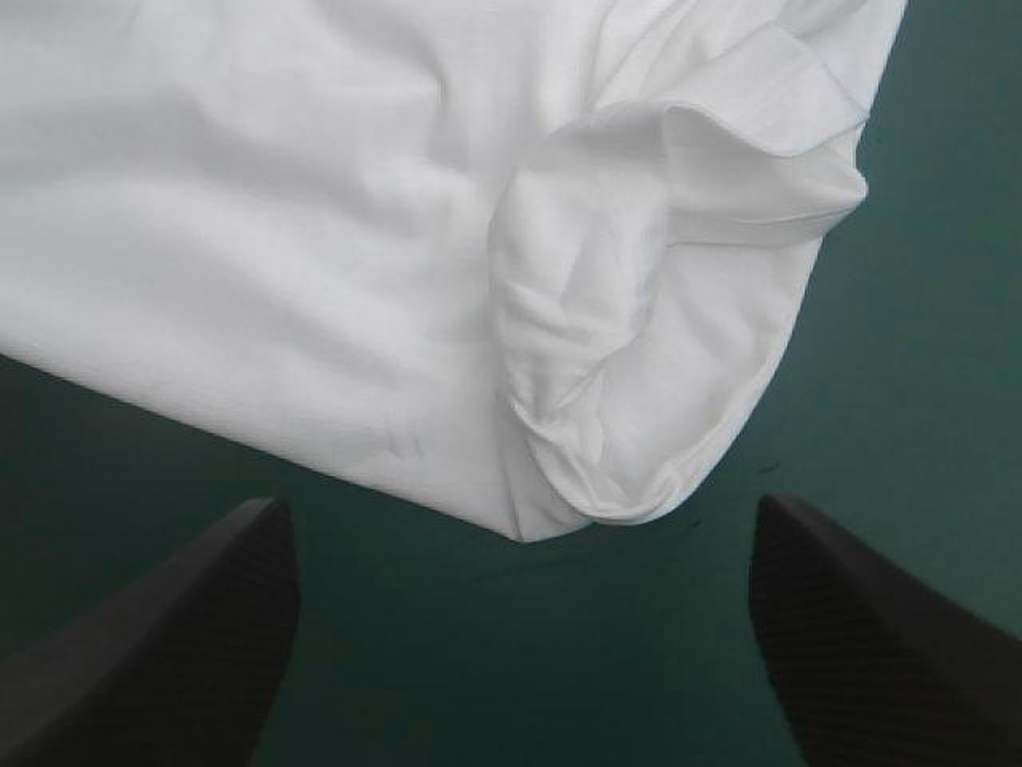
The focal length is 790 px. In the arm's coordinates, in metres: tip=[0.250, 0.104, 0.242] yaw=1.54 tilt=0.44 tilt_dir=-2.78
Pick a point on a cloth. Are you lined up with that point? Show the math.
Cloth: pixel (467, 256)
Going straight down, the gripper lands at: (588, 461)
Offset right in the image ~ -0.045 m
Offset up in the image ~ 0.071 m
Image right, in the arm's axes = (cos(yaw), sin(yaw)) = (cos(1.54), sin(1.54)) = (0.031, 1.000)
Image up, in the arm's axes = (-sin(yaw), cos(yaw)) = (-1.000, 0.031)
Move = offset right * image right + offset up * image up = -0.045 * (0.031, 1.000) + 0.071 * (-1.000, 0.031) = (-0.072, -0.043) m
Goal = tip + move = (0.250, 0.104) + (-0.072, -0.043) = (0.178, 0.061) m
Distance to move = sqrt((-0.072)**2 + (-0.043)**2) = 0.084 m
Lined up (within 0.02 m)? 0.084 >= 0.02, so no
